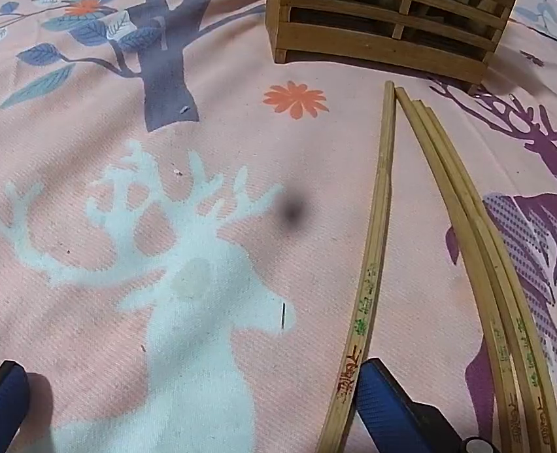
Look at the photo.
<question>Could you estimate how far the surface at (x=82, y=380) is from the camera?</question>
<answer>~0.099 m</answer>
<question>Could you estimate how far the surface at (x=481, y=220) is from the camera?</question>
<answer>~0.162 m</answer>
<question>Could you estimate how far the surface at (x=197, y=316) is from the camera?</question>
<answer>~0.118 m</answer>
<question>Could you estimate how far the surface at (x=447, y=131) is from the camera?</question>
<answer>~0.201 m</answer>
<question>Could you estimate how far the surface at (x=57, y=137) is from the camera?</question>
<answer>~0.150 m</answer>
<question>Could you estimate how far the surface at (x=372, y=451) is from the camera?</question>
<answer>~0.104 m</answer>
